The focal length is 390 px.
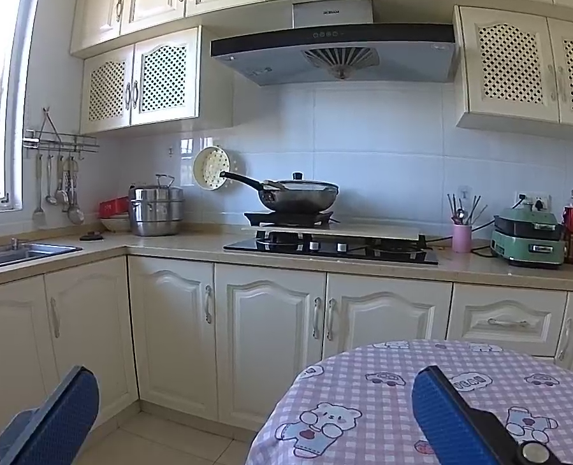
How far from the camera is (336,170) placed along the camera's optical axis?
1.79 metres

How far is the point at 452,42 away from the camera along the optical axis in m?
1.12

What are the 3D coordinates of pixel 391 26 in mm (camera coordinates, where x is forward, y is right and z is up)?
(1173, 362, 698)

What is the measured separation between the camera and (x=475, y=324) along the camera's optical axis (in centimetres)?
111.6

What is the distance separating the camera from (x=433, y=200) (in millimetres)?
1656

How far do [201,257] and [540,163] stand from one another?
59.17 inches

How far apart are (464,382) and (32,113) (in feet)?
6.52

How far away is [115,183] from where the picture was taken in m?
2.13

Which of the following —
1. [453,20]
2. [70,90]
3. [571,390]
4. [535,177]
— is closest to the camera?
[571,390]

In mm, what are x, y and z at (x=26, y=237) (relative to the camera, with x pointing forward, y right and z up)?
(1556, -1210, -7)

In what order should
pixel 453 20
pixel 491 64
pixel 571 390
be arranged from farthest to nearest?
pixel 453 20, pixel 491 64, pixel 571 390

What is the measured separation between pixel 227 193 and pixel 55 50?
1.21 metres

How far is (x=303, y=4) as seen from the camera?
1373 millimetres

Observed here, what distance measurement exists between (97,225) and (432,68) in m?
1.84

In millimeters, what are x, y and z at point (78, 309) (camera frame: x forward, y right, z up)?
(1239, -736, -268)

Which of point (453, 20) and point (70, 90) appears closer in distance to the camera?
point (453, 20)

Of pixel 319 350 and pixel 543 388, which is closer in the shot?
pixel 543 388

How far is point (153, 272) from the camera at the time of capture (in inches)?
57.82

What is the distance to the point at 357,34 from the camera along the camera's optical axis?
3.981 ft

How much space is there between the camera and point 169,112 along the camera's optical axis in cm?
168.4

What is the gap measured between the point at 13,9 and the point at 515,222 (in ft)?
8.00

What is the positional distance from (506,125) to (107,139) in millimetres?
2022

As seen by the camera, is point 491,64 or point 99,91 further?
point 99,91
